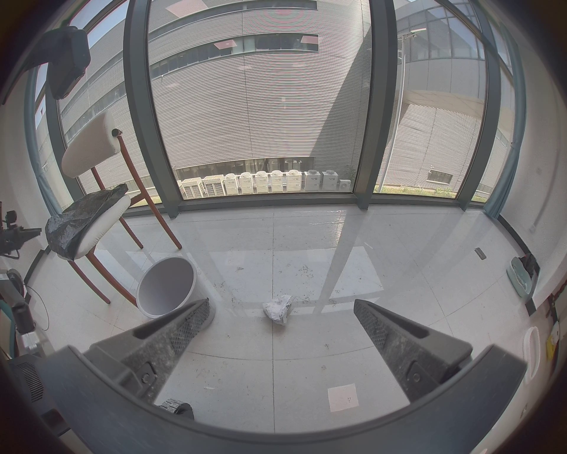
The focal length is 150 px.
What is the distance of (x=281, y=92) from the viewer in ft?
2.356

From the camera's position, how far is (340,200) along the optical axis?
111.8 cm

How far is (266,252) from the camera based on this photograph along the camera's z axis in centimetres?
79.4

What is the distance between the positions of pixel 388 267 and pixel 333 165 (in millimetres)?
765

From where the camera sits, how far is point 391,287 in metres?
0.602

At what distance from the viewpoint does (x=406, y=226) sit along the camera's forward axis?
92.2 cm

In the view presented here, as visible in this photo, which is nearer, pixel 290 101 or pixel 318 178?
pixel 290 101

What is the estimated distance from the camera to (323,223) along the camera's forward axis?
0.961 meters

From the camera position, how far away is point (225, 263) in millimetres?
742

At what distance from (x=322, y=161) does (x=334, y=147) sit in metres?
0.129

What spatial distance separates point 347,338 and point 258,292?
0.401 meters

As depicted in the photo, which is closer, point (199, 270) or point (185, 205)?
point (199, 270)

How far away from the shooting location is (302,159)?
3.272 feet

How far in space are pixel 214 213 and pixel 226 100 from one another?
767mm

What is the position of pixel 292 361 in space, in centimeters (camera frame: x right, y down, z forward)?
(3.0, 45.1, 42.0)

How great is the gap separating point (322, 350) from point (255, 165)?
1092mm

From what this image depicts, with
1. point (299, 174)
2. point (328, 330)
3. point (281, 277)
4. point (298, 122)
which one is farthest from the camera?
point (299, 174)

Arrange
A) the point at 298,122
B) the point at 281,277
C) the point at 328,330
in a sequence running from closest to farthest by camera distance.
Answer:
the point at 328,330 → the point at 281,277 → the point at 298,122

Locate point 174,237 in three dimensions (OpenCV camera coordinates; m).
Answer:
(-0.618, 0.046, 0.759)

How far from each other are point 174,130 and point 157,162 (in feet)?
0.812

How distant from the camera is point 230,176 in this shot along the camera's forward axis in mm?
1052

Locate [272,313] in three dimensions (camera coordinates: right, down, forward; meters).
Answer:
(-0.037, 0.297, 0.495)

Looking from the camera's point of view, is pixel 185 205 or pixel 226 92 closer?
pixel 226 92
